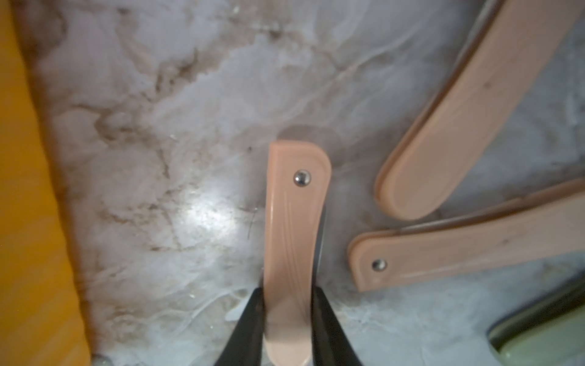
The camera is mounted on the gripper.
### What's the camera's distance to the point at (342, 159)? I need it in centimetres.
7.5

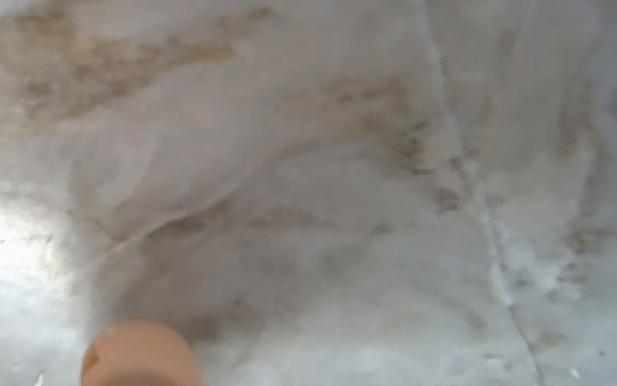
### What's the camera's distance to the point at (418, 323)? I need it in centimetres.
12.0

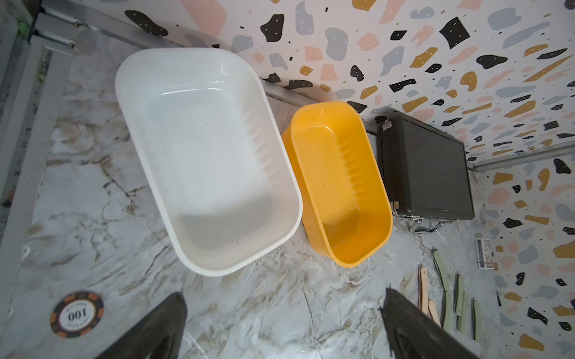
### What's the camera's distance to the point at (240, 44)? I need it in centimetres.
30.2

